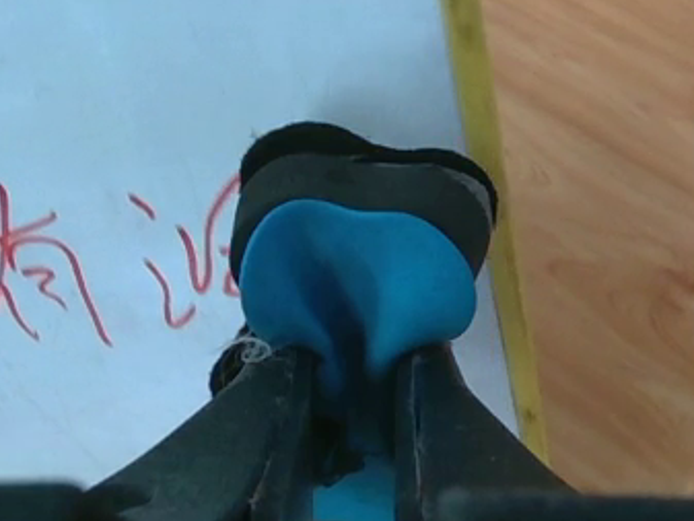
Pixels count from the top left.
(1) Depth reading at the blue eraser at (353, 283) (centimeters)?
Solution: The camera's distance to the blue eraser at (353, 283) comes out to 11.9 centimetres.
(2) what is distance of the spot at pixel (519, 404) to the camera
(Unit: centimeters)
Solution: Along the camera's viewing axis, the spot at pixel (519, 404) is 20.5 centimetres out.
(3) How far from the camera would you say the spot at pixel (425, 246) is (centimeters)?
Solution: Seen from the camera, the spot at pixel (425, 246) lies at a depth of 11.5 centimetres.
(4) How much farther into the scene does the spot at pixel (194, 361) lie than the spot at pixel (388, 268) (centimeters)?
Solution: Taking the spot at pixel (388, 268) as the reference, the spot at pixel (194, 361) is farther away by 10.0 centimetres.
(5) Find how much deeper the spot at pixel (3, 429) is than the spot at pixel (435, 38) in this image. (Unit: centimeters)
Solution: Depth-wise, the spot at pixel (3, 429) exceeds the spot at pixel (435, 38) by 9.9 centimetres.
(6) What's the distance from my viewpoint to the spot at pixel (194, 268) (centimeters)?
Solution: From where the picture was taken, the spot at pixel (194, 268) is about 19.4 centimetres away.
